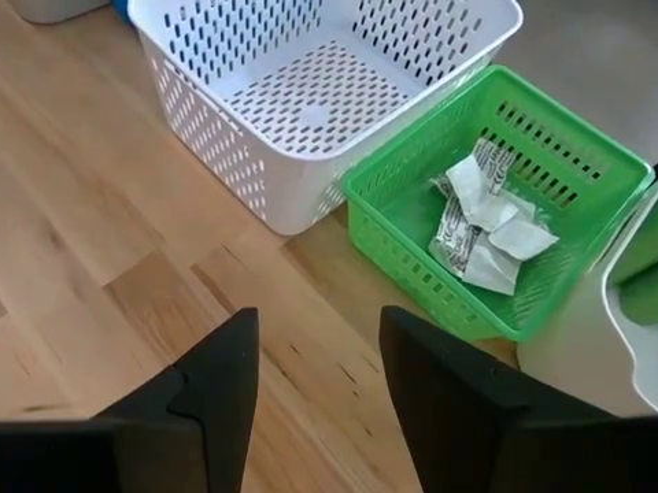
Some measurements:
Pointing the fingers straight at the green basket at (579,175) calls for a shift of 175 mm to the right and 0 mm up.
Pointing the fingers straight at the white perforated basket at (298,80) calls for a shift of 0 mm to the left and 56 mm up.
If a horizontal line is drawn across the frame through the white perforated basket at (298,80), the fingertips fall below it.
